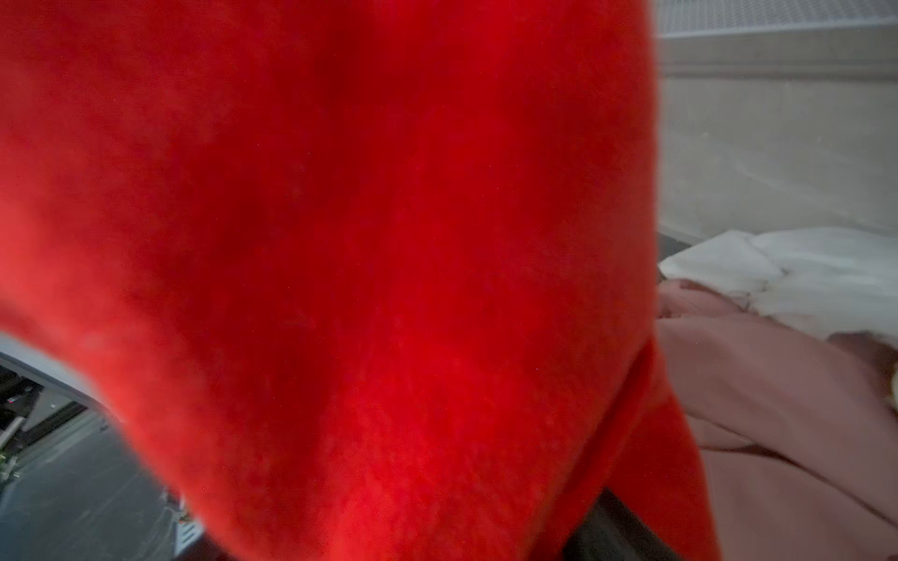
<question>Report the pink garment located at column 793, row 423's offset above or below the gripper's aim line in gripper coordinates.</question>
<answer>down by 12.1 centimetres</answer>
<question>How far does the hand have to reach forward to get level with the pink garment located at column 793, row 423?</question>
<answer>11.1 centimetres</answer>
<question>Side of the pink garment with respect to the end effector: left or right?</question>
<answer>right</answer>
